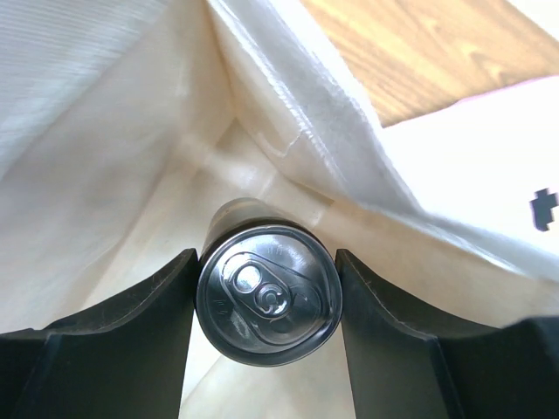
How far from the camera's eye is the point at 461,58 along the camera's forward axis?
323 mm

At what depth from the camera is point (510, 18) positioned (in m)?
0.33

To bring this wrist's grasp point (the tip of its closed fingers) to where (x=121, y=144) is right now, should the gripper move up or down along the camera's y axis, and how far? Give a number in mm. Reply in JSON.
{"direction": "up", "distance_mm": 40}

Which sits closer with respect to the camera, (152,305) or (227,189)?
(152,305)

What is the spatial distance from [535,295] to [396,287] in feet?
1.11

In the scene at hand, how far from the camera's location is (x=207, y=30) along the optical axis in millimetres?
94

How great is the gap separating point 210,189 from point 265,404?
8.28 inches

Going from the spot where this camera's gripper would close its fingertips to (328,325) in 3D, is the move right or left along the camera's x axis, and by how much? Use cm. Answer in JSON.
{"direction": "right", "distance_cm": 2.3}

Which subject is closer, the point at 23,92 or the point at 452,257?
the point at 23,92

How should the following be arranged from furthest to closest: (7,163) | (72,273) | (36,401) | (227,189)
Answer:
(227,189) → (72,273) → (7,163) → (36,401)

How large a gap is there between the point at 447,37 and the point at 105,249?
34.1 cm

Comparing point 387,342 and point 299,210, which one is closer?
point 387,342

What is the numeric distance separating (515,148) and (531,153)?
0.02 meters

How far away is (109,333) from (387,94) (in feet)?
1.03

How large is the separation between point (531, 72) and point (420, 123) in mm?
138

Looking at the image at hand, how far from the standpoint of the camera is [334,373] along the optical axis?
0.33 metres

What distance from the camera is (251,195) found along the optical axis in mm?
308

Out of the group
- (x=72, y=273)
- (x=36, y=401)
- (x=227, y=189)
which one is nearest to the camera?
(x=36, y=401)

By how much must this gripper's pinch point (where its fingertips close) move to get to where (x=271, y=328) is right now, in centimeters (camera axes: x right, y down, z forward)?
(0.2, 2.2, -2.8)

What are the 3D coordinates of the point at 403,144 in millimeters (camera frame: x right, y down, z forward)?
(108, -60, 305)

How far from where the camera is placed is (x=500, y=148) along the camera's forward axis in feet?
1.04

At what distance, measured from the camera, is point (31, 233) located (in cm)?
10.5

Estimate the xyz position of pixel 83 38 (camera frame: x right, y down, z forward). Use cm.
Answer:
(-4.0, -3.5, 6.8)

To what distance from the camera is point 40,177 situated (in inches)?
3.56

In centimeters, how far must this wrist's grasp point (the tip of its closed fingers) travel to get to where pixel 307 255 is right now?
3.1

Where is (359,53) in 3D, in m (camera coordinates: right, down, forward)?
(0.070, -0.143, 0.310)

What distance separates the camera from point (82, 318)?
0.08 meters
